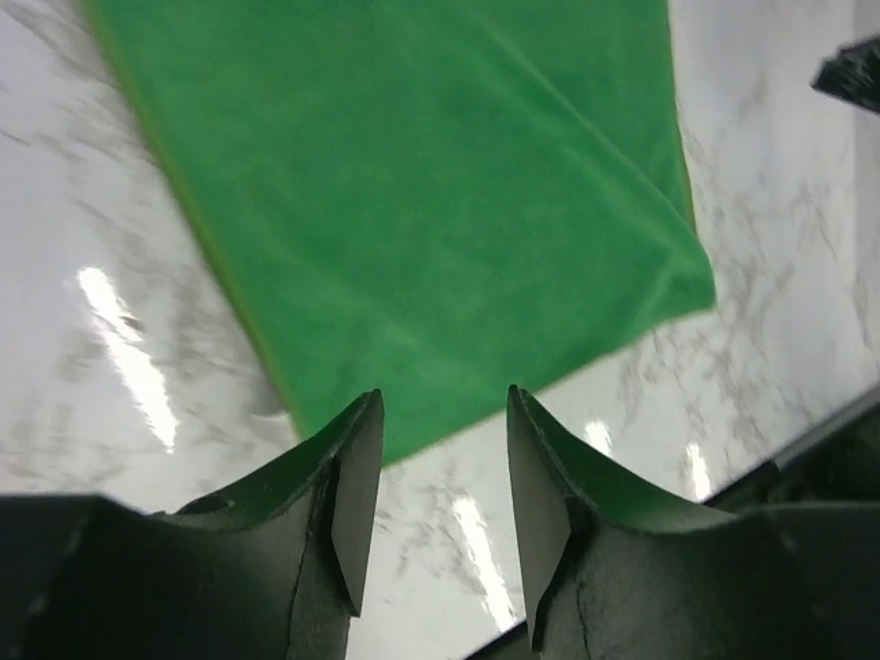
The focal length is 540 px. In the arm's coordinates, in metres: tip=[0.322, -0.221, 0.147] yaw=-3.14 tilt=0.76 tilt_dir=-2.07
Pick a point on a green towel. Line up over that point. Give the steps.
Green towel: pixel (432, 191)
Spot straight below the gripper: (329, 312)
Gap right in the picture ≈ 0.057 m
Gap up in the picture ≈ 0.059 m
Picture right, in the arm's axes = (cos(yaw), sin(yaw)) = (cos(-3.14), sin(-3.14)) = (-1.000, -0.002)
Picture up, in the arm's axes = (-sin(yaw), cos(yaw)) = (0.002, -1.000)
Move = gap right × picture right + gap up × picture up = 0.057 × (-1.000, -0.002) + 0.059 × (0.002, -1.000) = (-0.057, -0.059) m
Goal = tip + move = (0.322, -0.221) + (-0.057, -0.059) = (0.265, -0.280) m
Length of the move = √((-0.057)² + (-0.059)²) = 0.082 m
Lined up before the move (within 0.02 m)? 0.082 ≥ 0.02, so no
